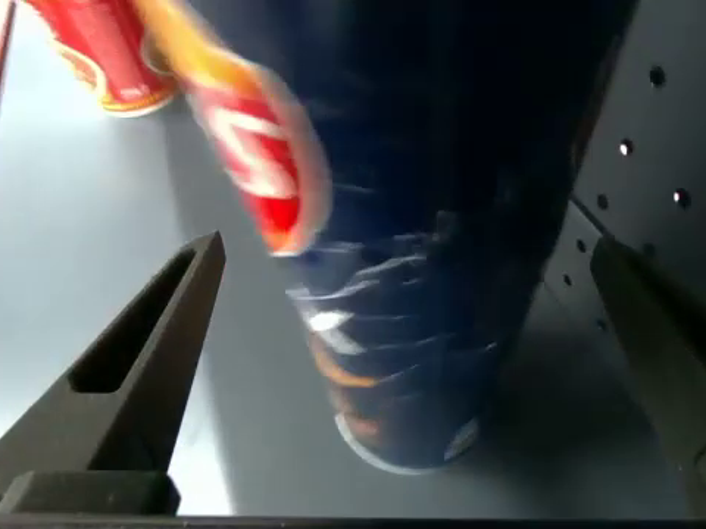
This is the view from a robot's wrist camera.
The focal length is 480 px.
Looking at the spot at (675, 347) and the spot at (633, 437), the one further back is the spot at (633, 437).
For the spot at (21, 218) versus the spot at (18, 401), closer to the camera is the spot at (18, 401).
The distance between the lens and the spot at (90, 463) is seven centimetres.
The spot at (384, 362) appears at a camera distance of eleven centimetres.
